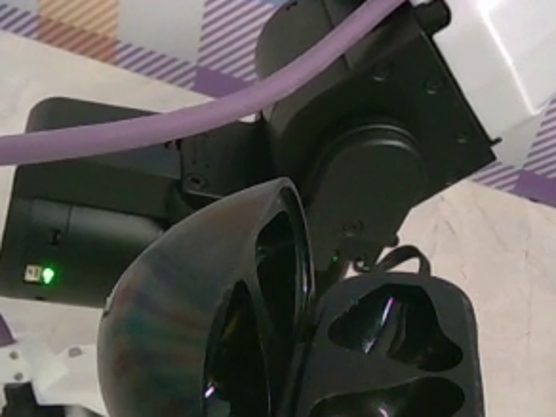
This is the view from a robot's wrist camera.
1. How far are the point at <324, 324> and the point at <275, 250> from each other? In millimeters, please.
11 mm
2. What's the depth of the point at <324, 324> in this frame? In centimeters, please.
8.9 cm
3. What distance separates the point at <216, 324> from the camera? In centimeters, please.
6.9 cm
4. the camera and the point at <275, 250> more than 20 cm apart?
no
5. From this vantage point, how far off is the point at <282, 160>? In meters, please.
0.232 m
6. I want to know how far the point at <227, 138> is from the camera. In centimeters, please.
27.2 cm
